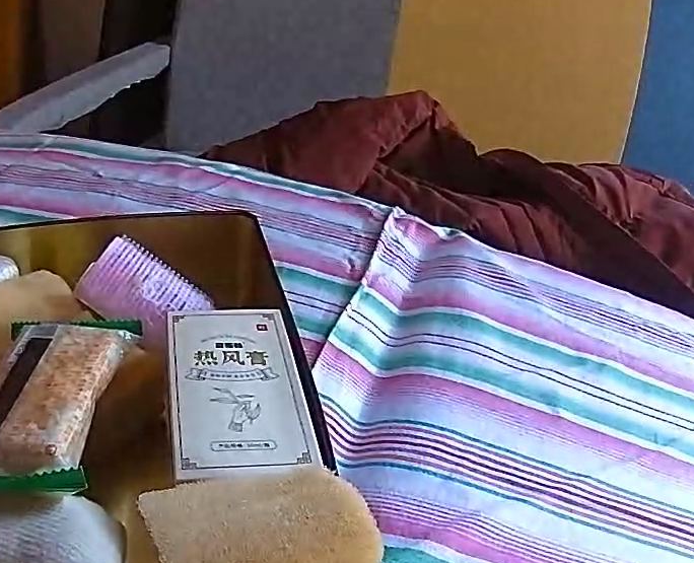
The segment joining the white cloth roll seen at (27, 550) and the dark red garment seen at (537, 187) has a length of 54 cm.
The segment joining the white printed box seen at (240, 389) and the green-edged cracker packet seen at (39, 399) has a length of 8 cm.
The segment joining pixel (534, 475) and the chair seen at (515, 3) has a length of 80 cm.
